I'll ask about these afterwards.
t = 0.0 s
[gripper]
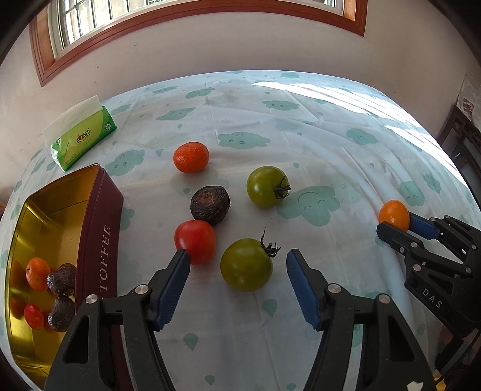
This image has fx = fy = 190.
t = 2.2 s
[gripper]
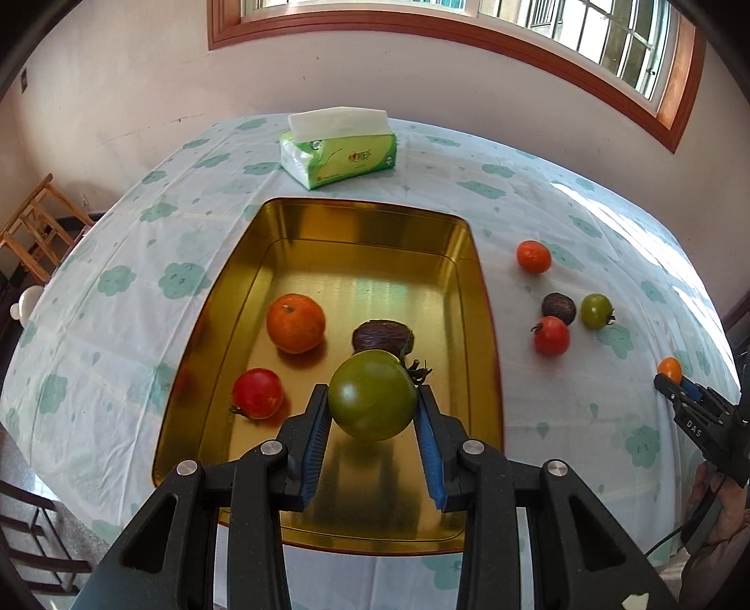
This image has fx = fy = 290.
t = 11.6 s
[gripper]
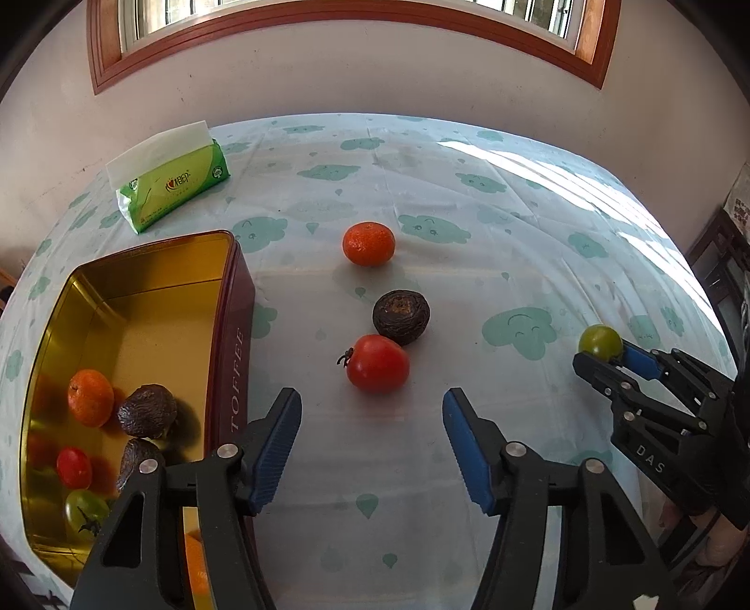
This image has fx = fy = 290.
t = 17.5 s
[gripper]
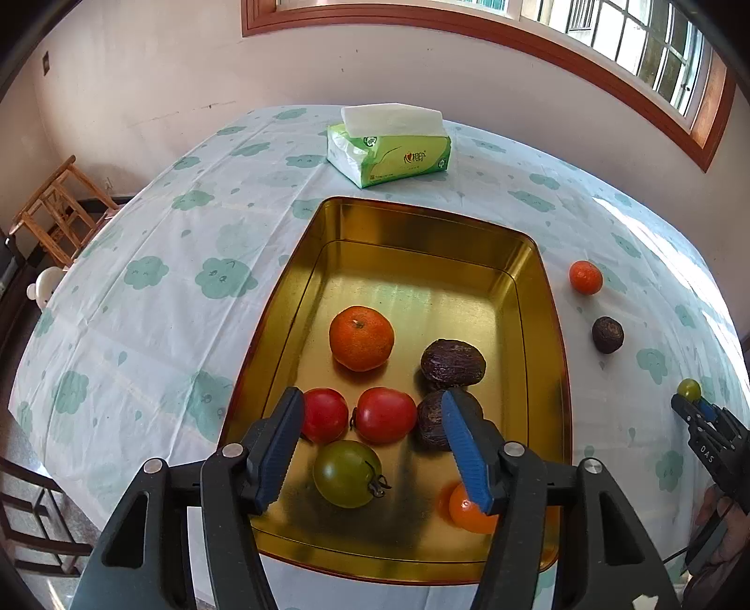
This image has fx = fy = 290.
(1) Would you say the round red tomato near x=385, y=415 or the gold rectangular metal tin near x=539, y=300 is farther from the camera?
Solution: The gold rectangular metal tin
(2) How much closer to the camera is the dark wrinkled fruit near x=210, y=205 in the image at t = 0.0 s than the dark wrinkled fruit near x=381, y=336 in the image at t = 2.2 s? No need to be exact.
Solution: 35 mm
